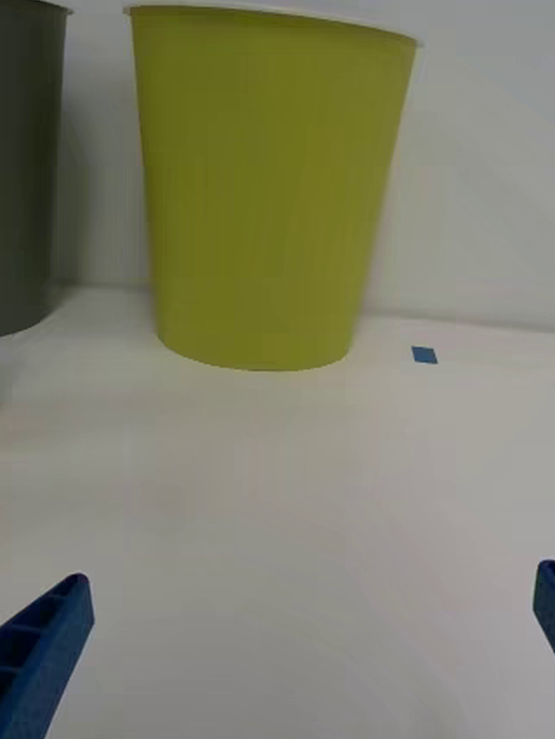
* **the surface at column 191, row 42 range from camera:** 40.8 centimeters
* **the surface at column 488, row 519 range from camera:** 33.6 centimeters
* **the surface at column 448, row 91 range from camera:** 57.5 centimeters
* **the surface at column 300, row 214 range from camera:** 44.9 centimeters
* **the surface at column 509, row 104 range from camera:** 57.6 centimeters
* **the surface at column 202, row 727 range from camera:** 21.3 centimeters
